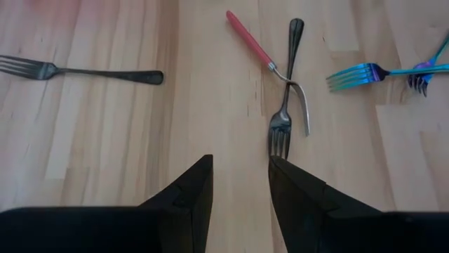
Operator: In the camera image, if the gripper moves a little to the left, is it moving toward or away from the blue-cyan fork at (367, 73)?
Robot: away from
Operator: A robot computes the horizontal offset from the dark fork at (24, 67) to the blue-cyan fork at (367, 73) in image pixels, with x increasing rightward. Is that offset positive or negative?
Robot: positive
Operator: Which thirds line would the dark fork at (24, 67) have to cross the centre of the frame to reach: right or left?
Robot: right
